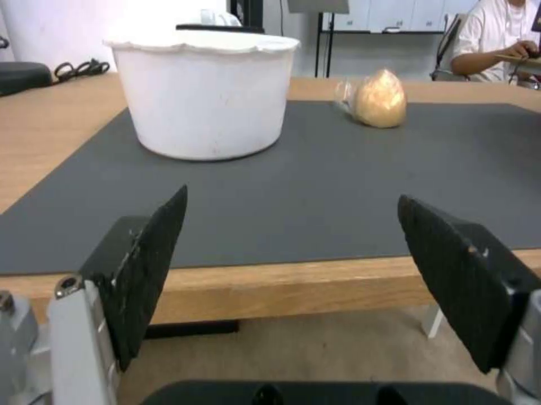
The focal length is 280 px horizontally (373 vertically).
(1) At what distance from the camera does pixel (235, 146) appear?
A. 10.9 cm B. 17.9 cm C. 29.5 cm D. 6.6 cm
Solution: C
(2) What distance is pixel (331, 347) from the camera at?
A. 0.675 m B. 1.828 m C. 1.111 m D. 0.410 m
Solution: C
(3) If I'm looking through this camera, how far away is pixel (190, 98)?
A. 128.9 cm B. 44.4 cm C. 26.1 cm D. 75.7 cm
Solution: C
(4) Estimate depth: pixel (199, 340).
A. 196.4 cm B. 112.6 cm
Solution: B
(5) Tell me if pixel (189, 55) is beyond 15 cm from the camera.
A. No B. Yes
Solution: B
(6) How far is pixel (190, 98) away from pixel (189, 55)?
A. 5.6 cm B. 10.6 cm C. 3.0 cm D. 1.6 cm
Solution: C
